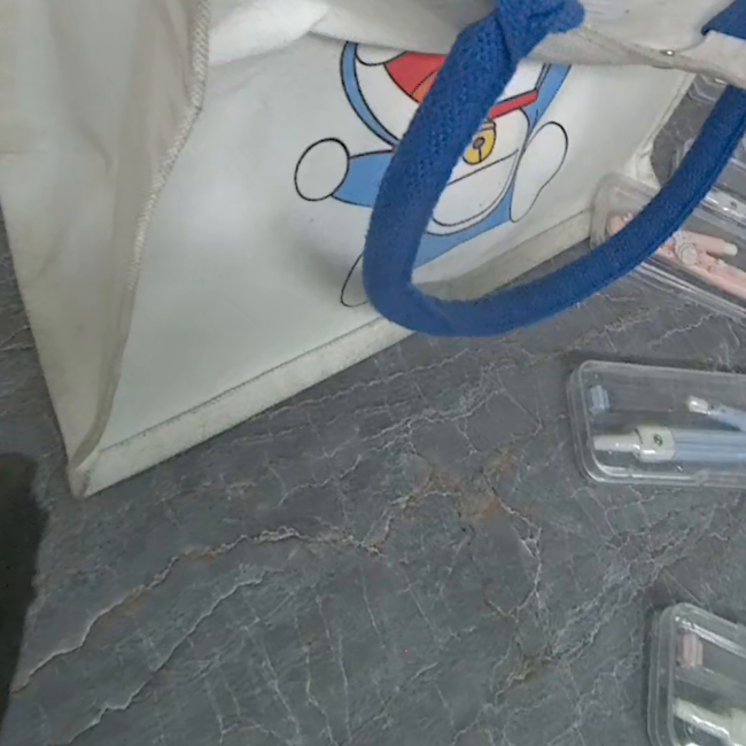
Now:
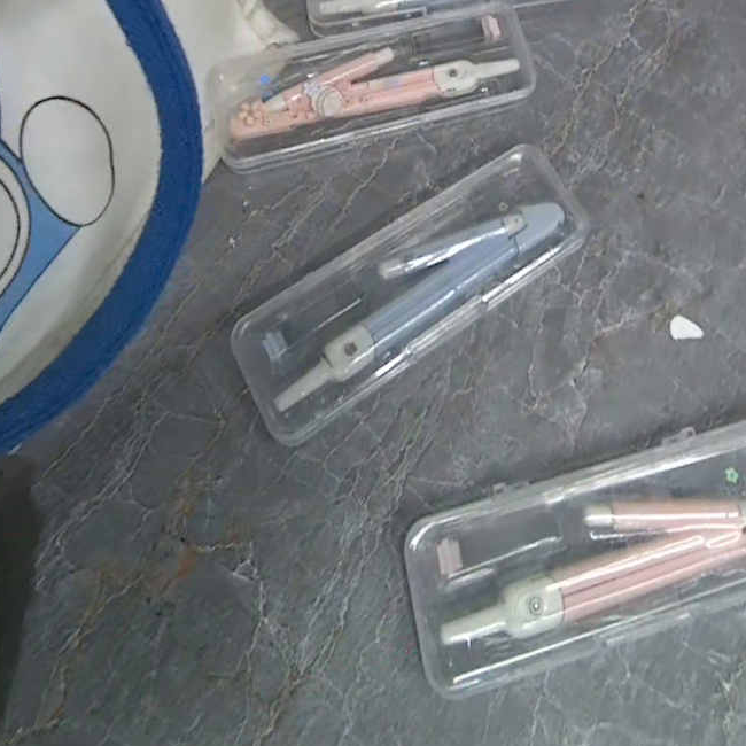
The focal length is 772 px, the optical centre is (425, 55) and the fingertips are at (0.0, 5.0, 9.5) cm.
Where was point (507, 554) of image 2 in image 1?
[739, 684]
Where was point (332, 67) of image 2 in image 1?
[695, 231]
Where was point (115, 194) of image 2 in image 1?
[529, 211]
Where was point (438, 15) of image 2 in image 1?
out of view
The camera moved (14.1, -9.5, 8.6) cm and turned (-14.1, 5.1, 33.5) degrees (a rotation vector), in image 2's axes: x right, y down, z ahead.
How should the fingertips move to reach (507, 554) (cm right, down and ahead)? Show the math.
Same point in image 1: (739, 684)
Lens distortion: small
Corrected for the turn = (739, 684) rotated by (14.1, -5.1, -33.5) degrees = (831, 203)
Disparity in y = 203 − 554 = -351 px
Pixels from centre = 203 − 55 = 148 px
Depth = (focal length × move down − pixels from centre × move ahead) / disparity = (772 × (-9.5) − 148 × 8.6) / (-351) = (-7334 − 1272.8) / (-351) = -8606.8 / (-351) = 24.5 cm
Right of the camera ≈ 2.6 cm
Down from the camera ≈ 14.9 cm
Offset = (right, down, depth) − fingertips = (2.6, 14.9, 24.5) − (0.0, 5.0, 9.5) = (2.6, 9.9, 15.0) cm
If I closed now, would that point be between the fingertips? no
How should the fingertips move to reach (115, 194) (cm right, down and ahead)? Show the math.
Same point in image 1: (529, 211)
Lens distortion: small
Corrected for the turn = (529, 211) rotated by (14.1, -5.1, -33.5) degrees = (476, -33)
Disparity in x = 476 − 115 = 361 px
Pixels from centre = 476 − 425 = 51 px
Depth = (focal length × move right − pixels from centre × move ahead) / disparity = (772 × 14.1 − 51 × 8.6) / 361 = (10885.2 − 438.6) / 361 = 10446.6 / 361 = 28.9 cm
Right of the camera ≈ -11.6 cm
Down from the camera ≈ 4.9 cm
Offset = (right, down, depth) − fingertips = (-11.6, 4.9, 28.9) − (0.0, 5.0, 9.5) = (-11.6, -0.1, 19.4) cm
If I closed now, would that point be between the fingertips? no
